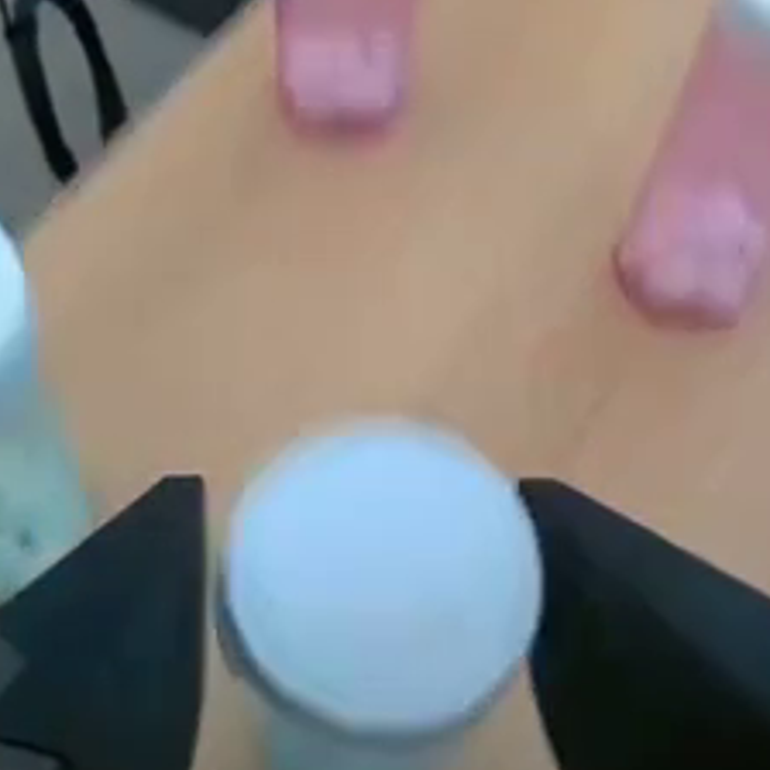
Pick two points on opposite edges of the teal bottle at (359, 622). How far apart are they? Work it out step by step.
Actual size ≈ 2.6 cm
Opposite edges: (221, 622), (537, 622)
Apparent size = 537 - 221 = 316 px
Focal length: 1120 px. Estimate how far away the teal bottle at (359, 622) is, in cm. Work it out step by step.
Depth = focal length × actual size / apparent size = 1120 × 2.6 / 316 = 9.2 cm
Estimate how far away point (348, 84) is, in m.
0.19
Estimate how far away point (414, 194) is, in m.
0.19
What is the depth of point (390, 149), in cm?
19.5
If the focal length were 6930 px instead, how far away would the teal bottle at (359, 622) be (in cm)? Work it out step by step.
Depth = focal length × actual size / apparent size = 6930 × 2.6 / 316 = 57.0 cm
